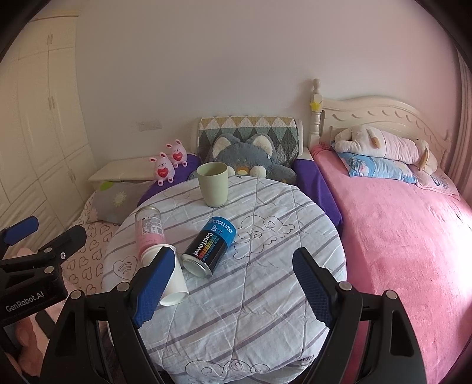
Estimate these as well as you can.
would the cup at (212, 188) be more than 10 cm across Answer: Nope.
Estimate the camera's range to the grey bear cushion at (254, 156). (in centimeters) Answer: 101.8 cm.
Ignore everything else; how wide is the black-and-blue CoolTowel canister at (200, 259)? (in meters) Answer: 0.057 m.
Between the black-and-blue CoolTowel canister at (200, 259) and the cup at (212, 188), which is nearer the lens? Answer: The black-and-blue CoolTowel canister.
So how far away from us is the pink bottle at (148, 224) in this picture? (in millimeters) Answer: 343 mm.
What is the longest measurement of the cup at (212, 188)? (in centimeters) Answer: 12.0 cm.
